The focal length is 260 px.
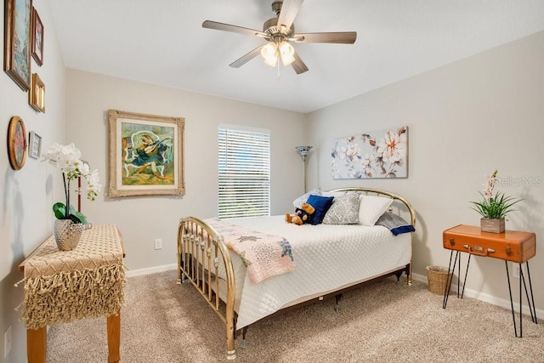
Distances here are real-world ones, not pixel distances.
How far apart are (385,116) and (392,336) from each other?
2609 mm

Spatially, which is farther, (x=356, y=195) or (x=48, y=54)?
(x=356, y=195)

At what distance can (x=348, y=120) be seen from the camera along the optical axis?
13.3 feet

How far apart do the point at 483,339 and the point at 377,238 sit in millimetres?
1066

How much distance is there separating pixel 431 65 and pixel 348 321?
280 centimetres

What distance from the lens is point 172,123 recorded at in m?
3.58

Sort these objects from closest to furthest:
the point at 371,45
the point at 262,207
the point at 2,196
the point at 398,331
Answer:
the point at 2,196 → the point at 398,331 → the point at 371,45 → the point at 262,207

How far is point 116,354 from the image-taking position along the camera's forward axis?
4.76 ft

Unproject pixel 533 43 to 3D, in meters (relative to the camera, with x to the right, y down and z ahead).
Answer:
(2.30, -1.21, 2.33)

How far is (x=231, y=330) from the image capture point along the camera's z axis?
176 centimetres

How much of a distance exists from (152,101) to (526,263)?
435 centimetres

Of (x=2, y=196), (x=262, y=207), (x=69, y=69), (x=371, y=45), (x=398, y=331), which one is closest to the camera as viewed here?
(x=2, y=196)

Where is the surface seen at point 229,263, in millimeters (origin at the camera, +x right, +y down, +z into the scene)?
(-287, 552, 1772)

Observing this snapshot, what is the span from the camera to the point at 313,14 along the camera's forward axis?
2.11 metres

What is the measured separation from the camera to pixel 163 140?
11.5 ft

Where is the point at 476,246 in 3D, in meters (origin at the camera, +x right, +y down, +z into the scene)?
(1.73, 0.55, 2.24)

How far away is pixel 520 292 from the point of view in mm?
2098

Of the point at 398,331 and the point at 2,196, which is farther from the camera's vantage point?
the point at 398,331

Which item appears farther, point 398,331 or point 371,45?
point 371,45

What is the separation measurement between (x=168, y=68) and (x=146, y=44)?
491mm

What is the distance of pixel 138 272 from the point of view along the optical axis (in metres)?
3.37

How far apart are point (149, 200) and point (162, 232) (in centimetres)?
47

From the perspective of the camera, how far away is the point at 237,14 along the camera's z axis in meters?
2.11
